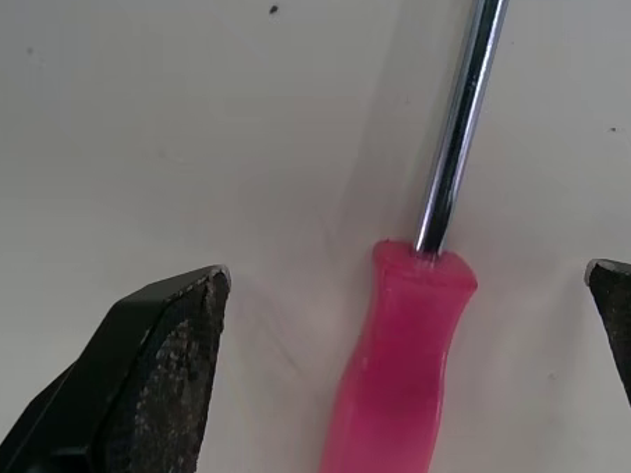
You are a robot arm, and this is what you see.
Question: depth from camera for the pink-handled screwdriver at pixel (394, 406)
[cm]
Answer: 10.2

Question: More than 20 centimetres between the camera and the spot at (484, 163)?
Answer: no

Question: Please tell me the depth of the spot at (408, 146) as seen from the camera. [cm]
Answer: 9.6

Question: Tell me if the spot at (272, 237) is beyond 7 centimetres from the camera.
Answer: yes

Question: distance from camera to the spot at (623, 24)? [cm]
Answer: 8.7

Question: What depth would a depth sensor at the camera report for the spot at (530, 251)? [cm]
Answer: 9.9

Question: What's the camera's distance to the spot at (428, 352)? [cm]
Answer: 9.8

